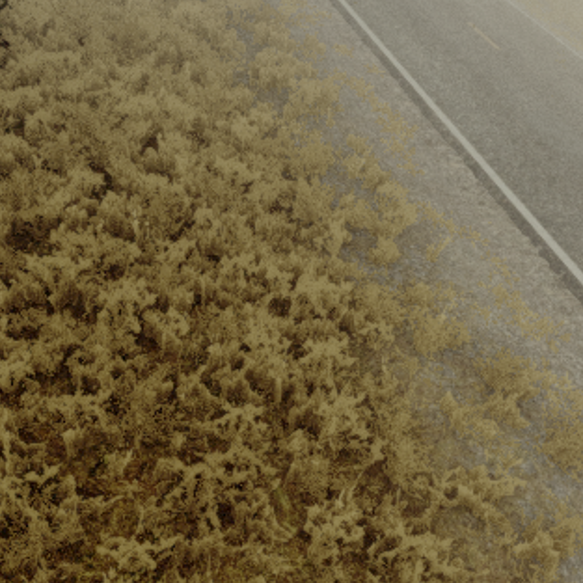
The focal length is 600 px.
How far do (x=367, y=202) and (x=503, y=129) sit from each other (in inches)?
173

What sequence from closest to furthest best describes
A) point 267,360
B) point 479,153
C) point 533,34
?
point 267,360
point 479,153
point 533,34

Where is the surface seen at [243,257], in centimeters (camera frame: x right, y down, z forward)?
(-54, -41, 679)

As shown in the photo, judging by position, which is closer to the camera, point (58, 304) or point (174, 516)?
point (174, 516)

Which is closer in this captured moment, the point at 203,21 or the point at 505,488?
the point at 505,488

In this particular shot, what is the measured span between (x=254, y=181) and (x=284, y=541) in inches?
180

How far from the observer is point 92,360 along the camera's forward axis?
18.9ft

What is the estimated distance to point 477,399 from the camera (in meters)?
6.64

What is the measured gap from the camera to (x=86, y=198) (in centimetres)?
703

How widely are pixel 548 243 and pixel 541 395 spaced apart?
2.99 metres

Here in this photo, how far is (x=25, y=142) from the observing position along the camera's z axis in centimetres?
739

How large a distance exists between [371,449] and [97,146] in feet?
16.6

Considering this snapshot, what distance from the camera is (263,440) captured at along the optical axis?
5846 millimetres

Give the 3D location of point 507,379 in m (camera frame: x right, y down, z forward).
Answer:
(2.34, 0.92, 6.48)

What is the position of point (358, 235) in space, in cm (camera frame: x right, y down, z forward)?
(93, -79, 812)

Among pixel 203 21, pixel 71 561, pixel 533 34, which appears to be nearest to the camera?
pixel 71 561

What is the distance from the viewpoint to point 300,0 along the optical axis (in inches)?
536

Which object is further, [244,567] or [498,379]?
[498,379]

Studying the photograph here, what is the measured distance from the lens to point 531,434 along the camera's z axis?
6.50 metres

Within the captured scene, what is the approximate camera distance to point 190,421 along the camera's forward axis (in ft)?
19.0

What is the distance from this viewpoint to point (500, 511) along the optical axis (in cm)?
579

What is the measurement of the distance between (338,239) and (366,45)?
7.27 meters

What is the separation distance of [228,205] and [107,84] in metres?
3.23
